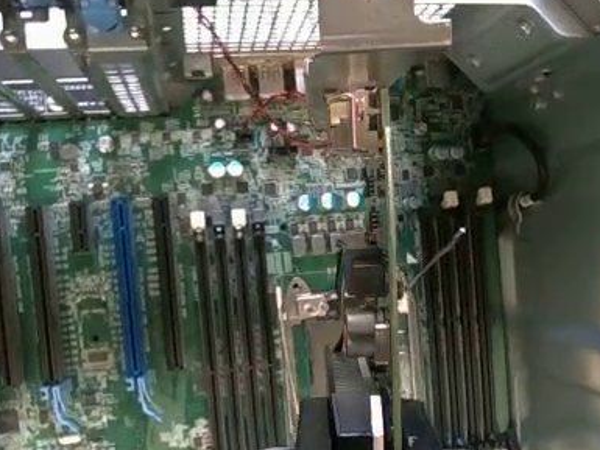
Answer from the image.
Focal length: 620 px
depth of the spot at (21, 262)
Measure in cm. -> 31.0 cm
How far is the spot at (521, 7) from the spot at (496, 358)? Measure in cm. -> 20.4 cm
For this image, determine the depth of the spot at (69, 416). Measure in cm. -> 30.9 cm
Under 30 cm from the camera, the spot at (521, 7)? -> yes
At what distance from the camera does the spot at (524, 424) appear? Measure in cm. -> 33.3 cm
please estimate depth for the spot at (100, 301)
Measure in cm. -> 31.5 cm
